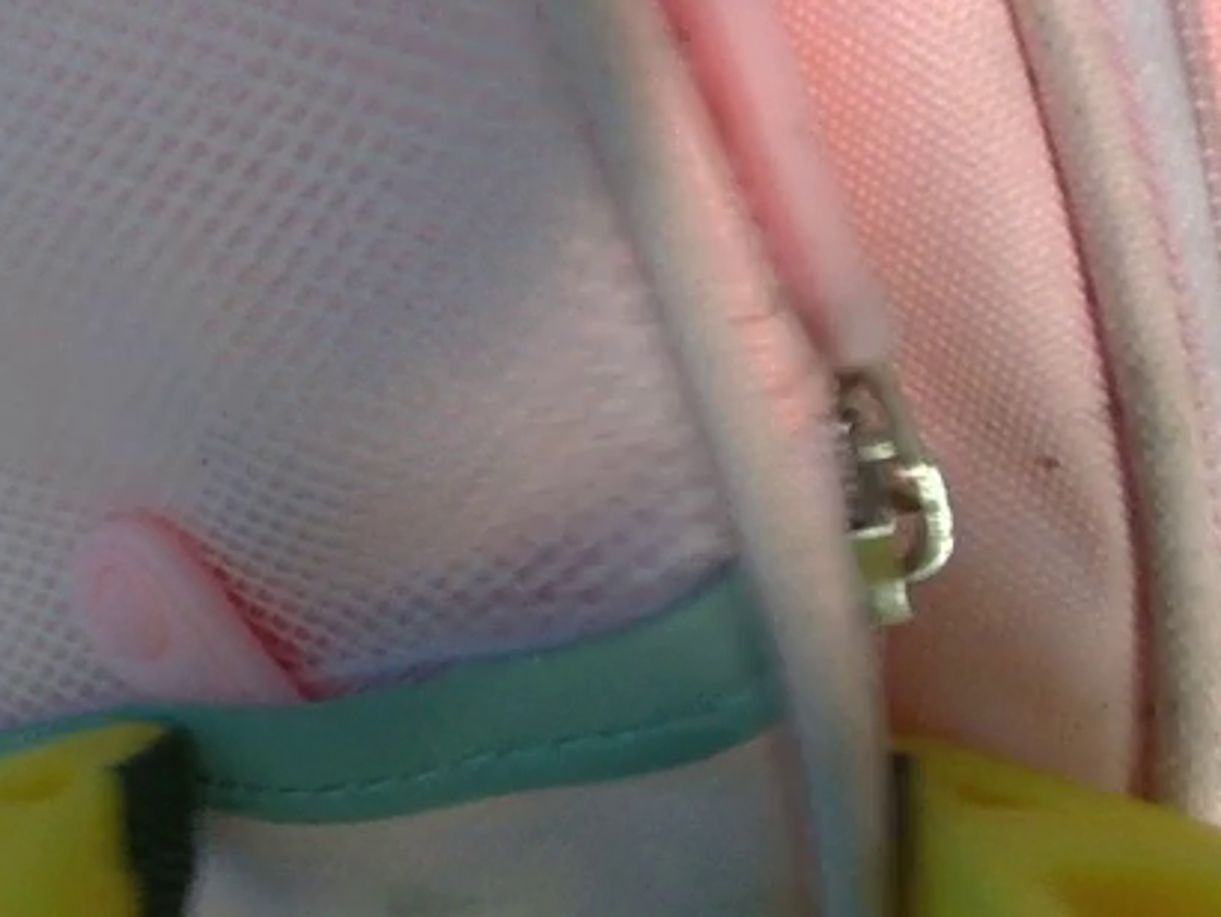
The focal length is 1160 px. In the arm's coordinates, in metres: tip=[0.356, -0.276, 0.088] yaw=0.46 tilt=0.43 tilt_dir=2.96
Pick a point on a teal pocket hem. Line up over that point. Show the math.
Teal pocket hem: pixel (489, 736)
Spot straight below the gripper: (503, 787)
Gap right in the image ≈ 0.004 m
Gap up in the image ≈ 0.013 m
Image right, in the arm's axes = (cos(yaw), sin(yaw)) = (cos(0.46), sin(0.46)) = (0.896, 0.444)
Image up, in the arm's axes = (-sin(yaw), cos(yaw)) = (-0.444, 0.896)
Move = gap right · image right + gap up · image up = 0.004 · (0.896, 0.444) + 0.013 · (-0.444, 0.896) = (-0.002, 0.013) m
New position = tip + move = (0.356, -0.276) + (-0.002, 0.013) = (0.354, -0.263) m
Distance to move = √((-0.002)² + 0.013²) = 0.013 m
Lined up to begin with (within 0.02 m)? 0.013 < 0.02, so yes
